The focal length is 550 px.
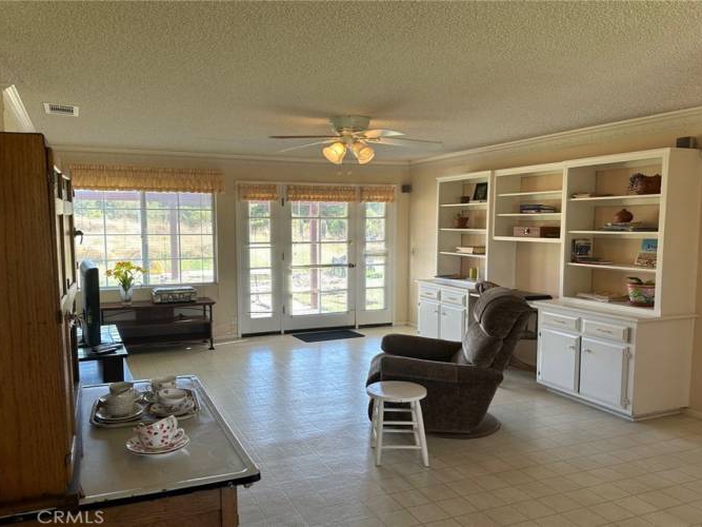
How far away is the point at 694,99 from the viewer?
3.80 meters

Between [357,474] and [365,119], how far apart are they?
8.18 feet

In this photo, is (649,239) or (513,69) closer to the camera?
(513,69)

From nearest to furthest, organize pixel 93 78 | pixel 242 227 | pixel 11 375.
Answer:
1. pixel 11 375
2. pixel 93 78
3. pixel 242 227

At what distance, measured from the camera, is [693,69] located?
9.97ft

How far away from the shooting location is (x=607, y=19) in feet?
7.47

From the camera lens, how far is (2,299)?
1359 millimetres

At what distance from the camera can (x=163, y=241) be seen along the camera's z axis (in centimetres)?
640

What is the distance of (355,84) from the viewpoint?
3254 millimetres

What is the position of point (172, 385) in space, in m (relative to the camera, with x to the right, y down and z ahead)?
(-0.73, 0.49, 2.20)

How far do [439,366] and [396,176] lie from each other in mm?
4334

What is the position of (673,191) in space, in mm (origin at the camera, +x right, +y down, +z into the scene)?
(2326, -522, 4078)

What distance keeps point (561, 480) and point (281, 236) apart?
4.62 m

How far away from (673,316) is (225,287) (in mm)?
4705

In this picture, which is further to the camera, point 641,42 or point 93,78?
point 93,78

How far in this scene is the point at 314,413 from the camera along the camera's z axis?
4.20 meters

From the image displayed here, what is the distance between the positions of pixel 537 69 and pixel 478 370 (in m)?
1.90

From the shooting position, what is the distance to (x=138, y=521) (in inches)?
59.1

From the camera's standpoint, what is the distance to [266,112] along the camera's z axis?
4054 mm

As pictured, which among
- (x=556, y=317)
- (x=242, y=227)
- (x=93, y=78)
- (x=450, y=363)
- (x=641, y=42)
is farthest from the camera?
(x=242, y=227)

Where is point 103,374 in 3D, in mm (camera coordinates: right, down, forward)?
(-1677, 753, 3642)

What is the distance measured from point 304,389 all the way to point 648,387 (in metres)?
2.69

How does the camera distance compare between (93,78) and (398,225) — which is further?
(398,225)
